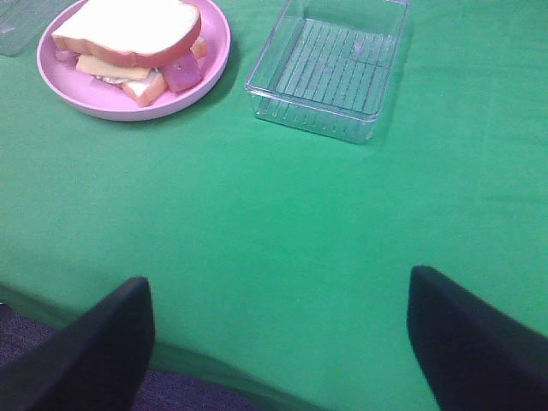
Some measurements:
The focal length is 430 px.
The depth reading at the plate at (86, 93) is 0.458 meters.
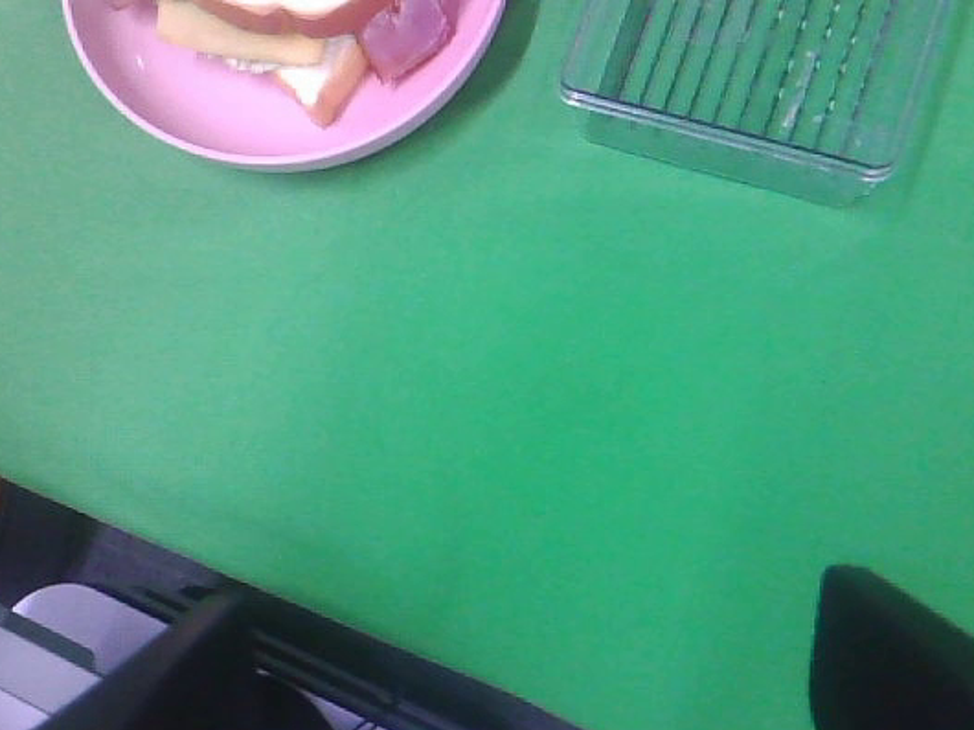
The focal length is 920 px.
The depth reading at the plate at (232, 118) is 0.420 meters.
